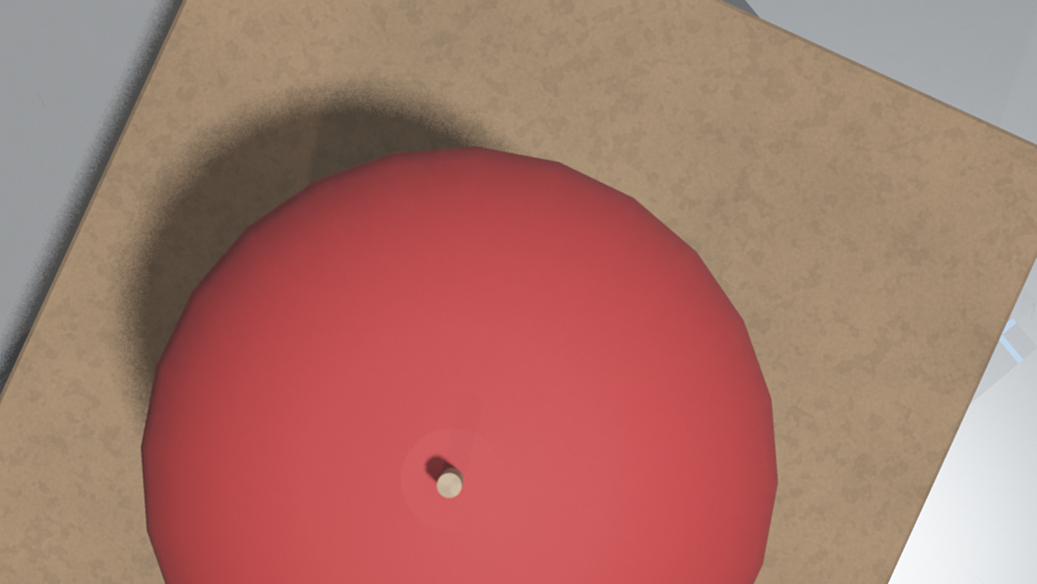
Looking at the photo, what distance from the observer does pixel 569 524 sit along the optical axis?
25.4 cm

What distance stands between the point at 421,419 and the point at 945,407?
0.656 feet

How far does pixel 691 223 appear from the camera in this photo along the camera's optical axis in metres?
0.433

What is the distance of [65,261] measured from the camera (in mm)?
433

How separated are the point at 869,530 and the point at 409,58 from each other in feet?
0.392

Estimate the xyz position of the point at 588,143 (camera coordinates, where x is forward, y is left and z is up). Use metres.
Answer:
(0.434, -0.013, 0.027)

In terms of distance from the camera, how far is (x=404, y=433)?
0.830 feet

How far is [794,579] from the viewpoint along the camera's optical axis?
1.417 feet

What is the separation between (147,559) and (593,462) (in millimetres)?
195

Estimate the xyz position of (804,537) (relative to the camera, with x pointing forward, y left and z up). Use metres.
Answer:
(0.432, -0.052, -0.044)

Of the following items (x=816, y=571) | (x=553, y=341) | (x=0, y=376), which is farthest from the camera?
(x=0, y=376)

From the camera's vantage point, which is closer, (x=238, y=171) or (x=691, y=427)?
(x=691, y=427)

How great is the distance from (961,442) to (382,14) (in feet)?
0.588

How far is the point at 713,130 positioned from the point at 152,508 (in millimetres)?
186

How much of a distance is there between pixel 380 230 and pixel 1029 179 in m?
0.202

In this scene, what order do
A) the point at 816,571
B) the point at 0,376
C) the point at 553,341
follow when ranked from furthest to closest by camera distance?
the point at 0,376
the point at 816,571
the point at 553,341

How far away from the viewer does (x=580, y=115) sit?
0.434 meters

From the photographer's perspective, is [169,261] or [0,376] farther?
[0,376]

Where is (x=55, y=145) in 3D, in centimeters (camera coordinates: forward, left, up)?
(53.5, 10.4, 3.3)

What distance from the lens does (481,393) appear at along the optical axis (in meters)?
0.254

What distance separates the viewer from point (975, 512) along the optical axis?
1.748ft

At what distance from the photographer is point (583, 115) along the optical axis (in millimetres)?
434
